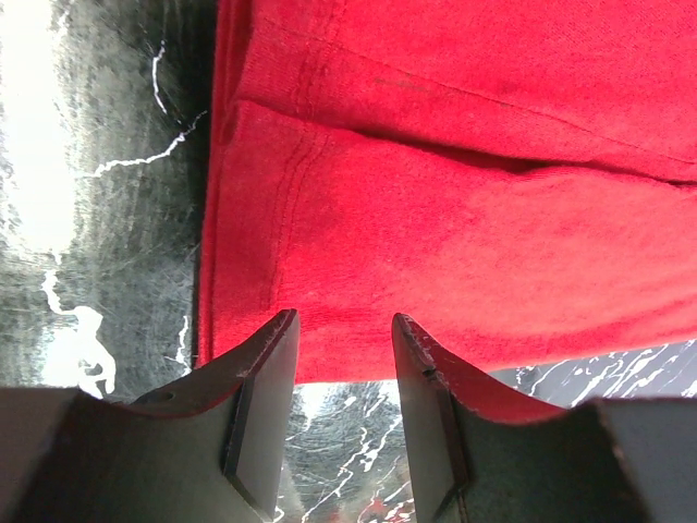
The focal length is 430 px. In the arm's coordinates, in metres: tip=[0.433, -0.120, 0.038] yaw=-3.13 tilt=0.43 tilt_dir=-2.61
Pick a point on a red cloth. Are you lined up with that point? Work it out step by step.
Red cloth: pixel (473, 168)
Going straight down, the gripper lands at: (327, 288)
Gap right in the picture ~ 0.053 m
Gap up in the picture ~ 0.044 m
Picture right, in the arm's axes = (cos(yaw), sin(yaw)) = (cos(-3.13), sin(-3.13)) = (-1.000, -0.012)
Picture up, in the arm's axes = (-sin(yaw), cos(yaw)) = (0.012, -1.000)
Move = gap right * picture right + gap up * picture up = 0.053 * (-1.000, -0.012) + 0.044 * (0.012, -1.000) = (-0.052, -0.045) m
New position = tip + move = (0.433, -0.120) + (-0.052, -0.045) = (0.381, -0.165) m
Length of the move = sqrt((-0.052)**2 + (-0.045)**2) = 0.069 m
Lined up (within 0.02 m)? 0.069 >= 0.02, so no
